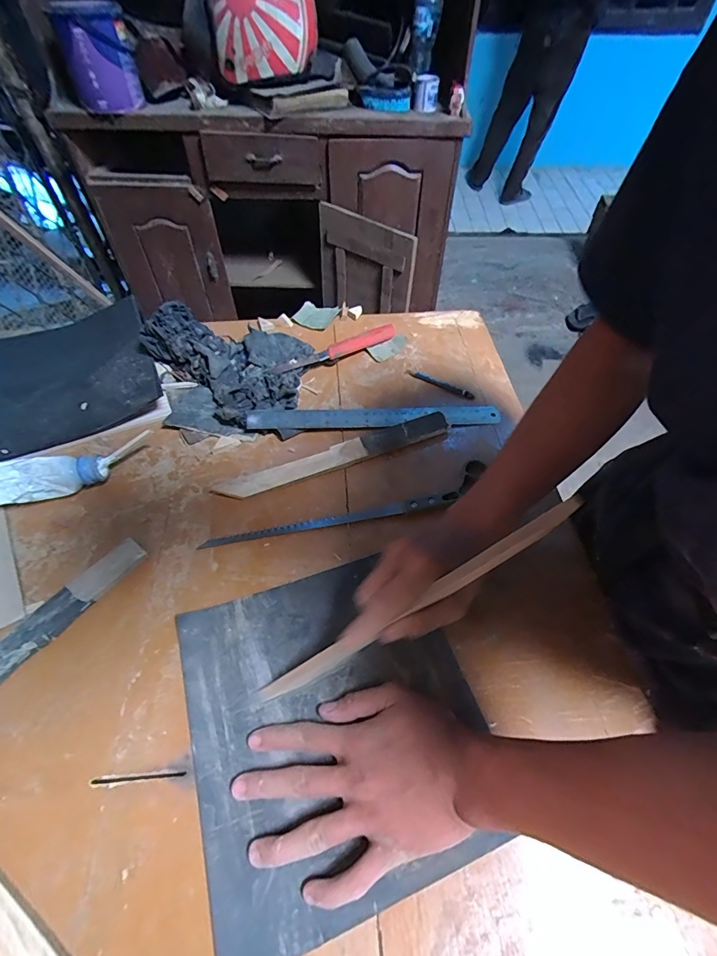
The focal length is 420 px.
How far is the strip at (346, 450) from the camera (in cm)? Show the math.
Edge pixels: (216, 494), (447, 421)
Actual span ≈ 29.1 cm
Span in the image = √((447 - 216)² + (494 - 421)²) = 242 px
Distance from the camera = focal length · actual span / span in the image = 420 · 29.1 / 242 = 50.5 cm
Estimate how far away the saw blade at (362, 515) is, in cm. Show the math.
Edge pixels: (200, 548), (483, 464)
Actual span ≈ 32.1 cm
Span in the image = √((483 - 200)² + (548 - 464)²) = 295 px
Distance from the camera = focal length · actual span / span in the image = 420 · 32.1 / 295 = 45.7 cm
